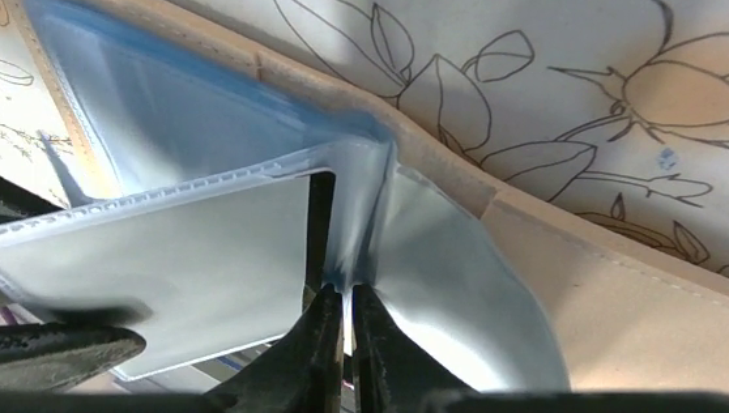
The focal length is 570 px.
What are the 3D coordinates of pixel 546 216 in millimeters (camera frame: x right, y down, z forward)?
(29, 2, 92)

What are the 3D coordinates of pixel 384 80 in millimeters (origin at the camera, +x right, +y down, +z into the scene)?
(3, -19, 88)

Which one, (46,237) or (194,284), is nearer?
(46,237)

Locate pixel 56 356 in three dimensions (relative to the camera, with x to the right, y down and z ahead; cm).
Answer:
(-5.6, 2.7, 10.0)

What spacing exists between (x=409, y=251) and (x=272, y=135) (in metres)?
0.04

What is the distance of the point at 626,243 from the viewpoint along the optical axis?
0.09 metres

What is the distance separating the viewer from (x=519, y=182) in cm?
9.3

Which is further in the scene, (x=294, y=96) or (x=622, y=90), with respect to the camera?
(x=294, y=96)

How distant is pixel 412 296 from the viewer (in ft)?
0.40

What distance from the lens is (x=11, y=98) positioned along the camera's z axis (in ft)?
0.52

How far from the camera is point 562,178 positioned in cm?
8.7

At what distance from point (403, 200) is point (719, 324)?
5.7 centimetres

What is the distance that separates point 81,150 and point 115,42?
0.226 ft

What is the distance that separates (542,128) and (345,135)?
0.03 metres

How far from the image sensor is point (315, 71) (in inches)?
3.68

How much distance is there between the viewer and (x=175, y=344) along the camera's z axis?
133mm

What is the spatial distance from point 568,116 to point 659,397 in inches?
2.03

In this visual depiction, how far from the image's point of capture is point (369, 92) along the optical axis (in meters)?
0.09

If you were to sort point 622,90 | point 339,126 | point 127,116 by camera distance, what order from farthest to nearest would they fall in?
point 127,116, point 339,126, point 622,90

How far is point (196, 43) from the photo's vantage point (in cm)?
9.8

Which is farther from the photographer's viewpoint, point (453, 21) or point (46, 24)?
point (46, 24)

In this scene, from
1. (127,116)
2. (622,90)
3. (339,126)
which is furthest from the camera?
(127,116)
